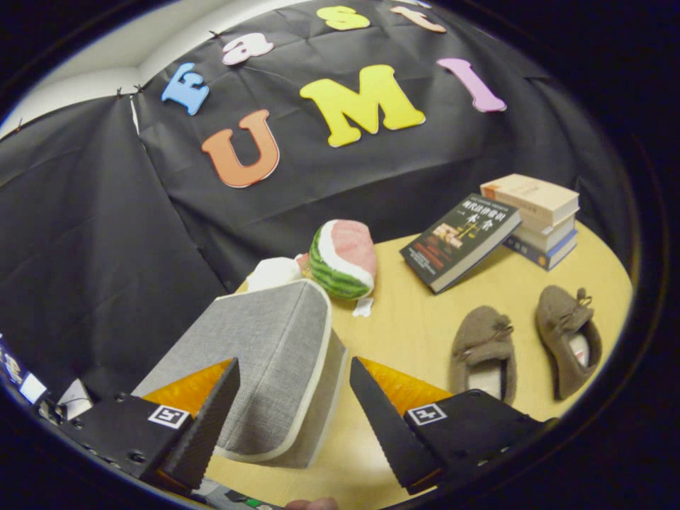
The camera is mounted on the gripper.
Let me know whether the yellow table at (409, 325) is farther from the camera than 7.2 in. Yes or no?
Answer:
Yes.
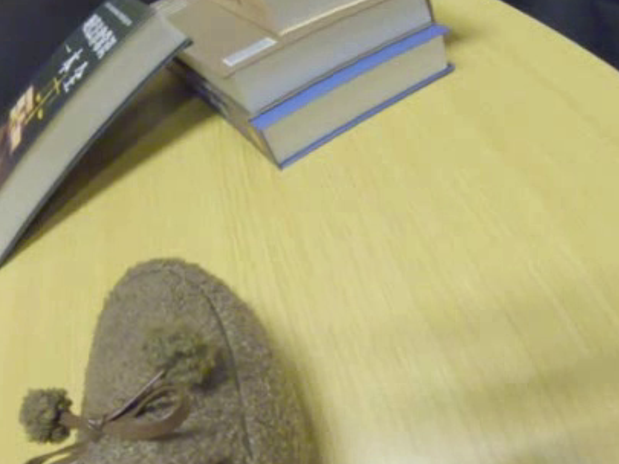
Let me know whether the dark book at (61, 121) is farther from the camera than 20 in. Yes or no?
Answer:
No.
